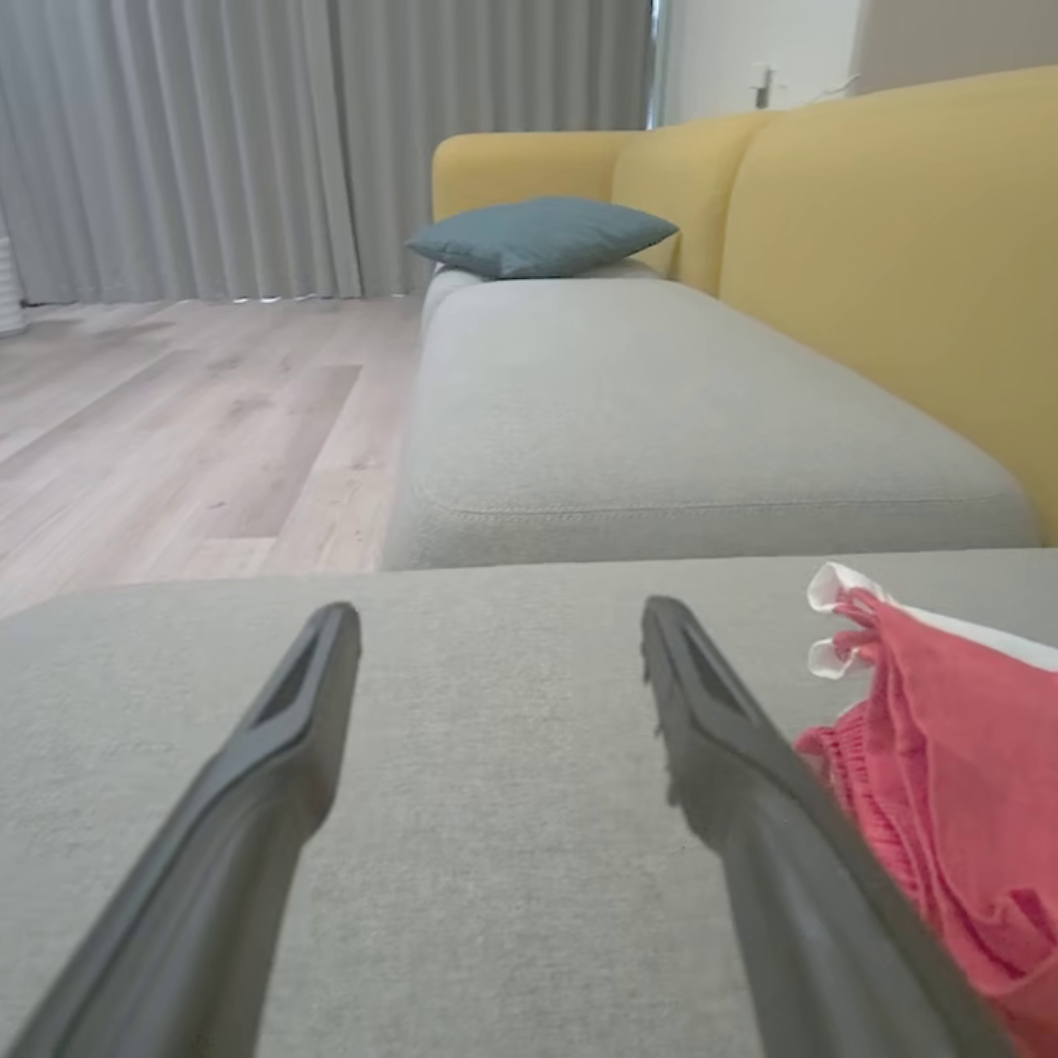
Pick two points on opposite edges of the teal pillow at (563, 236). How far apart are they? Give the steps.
Physical size ≈ 63.8 cm
Endpoints: (409, 241), (674, 234)
Size in the image = √((674 − 409)² + (241 − 234)²) = 265 px
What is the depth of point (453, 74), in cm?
313.3
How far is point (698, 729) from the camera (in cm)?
8.1
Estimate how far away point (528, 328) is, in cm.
102.7
